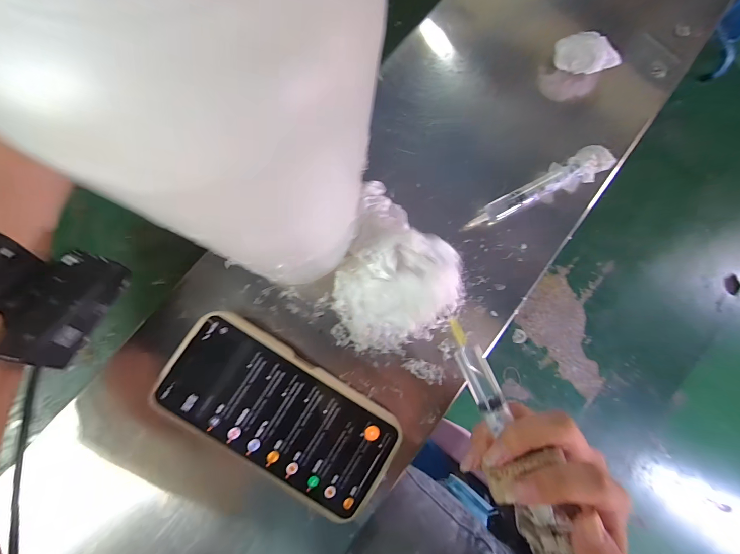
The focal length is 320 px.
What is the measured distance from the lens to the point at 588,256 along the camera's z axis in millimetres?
1078

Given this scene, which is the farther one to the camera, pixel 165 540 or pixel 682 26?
pixel 682 26

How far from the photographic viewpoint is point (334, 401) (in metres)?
0.23

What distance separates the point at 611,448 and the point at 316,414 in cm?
129.1

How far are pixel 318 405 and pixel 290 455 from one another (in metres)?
0.04

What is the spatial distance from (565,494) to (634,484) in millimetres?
1356

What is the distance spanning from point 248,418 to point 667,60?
1.697ft

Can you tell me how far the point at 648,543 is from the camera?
1.10 metres

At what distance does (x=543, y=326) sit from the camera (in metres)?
1.07

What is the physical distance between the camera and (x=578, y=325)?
1069 mm

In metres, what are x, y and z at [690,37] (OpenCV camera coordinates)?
(0.329, -0.247, 0.326)

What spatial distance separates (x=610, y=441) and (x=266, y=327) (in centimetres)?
130.5

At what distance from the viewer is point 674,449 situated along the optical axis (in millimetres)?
1538

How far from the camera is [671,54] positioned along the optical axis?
324 millimetres

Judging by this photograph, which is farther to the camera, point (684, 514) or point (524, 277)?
point (684, 514)

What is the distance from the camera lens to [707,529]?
1056 millimetres

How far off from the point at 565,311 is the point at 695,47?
895 mm

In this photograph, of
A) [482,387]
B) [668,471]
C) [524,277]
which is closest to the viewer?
[482,387]

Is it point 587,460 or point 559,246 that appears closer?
point 587,460

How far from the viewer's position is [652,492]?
1.06 m

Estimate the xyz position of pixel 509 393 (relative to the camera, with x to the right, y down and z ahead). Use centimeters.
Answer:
(45.7, 38.1, 103.6)

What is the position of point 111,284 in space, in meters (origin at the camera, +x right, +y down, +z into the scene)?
(-0.168, 0.005, 0.206)

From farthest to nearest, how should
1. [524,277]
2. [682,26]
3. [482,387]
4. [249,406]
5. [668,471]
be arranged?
[668,471] > [682,26] > [524,277] > [249,406] > [482,387]
